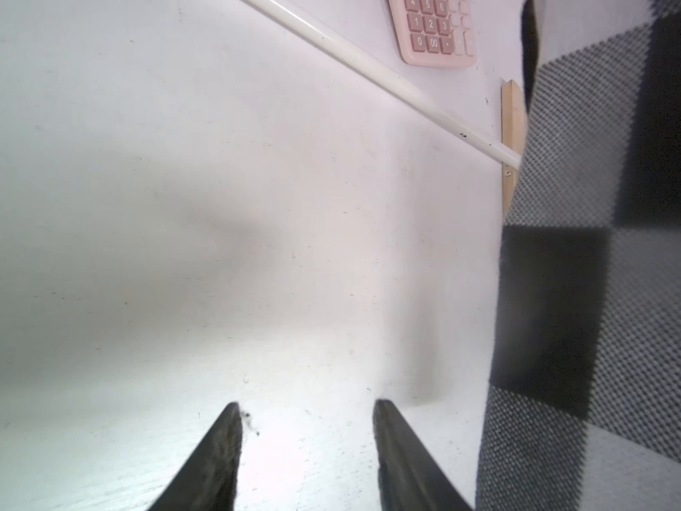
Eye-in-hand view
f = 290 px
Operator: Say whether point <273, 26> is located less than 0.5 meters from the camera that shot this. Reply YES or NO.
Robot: YES.
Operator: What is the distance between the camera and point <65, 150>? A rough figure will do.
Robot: 0.13 meters.
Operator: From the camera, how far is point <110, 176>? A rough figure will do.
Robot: 0.14 meters.
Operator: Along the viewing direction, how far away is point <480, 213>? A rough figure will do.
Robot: 0.32 meters.
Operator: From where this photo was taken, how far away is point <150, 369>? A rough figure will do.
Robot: 0.14 meters.
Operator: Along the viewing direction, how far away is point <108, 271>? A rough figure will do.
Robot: 0.13 meters.
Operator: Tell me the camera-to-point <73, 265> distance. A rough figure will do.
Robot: 0.12 meters.
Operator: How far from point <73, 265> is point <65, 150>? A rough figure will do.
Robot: 0.05 meters.
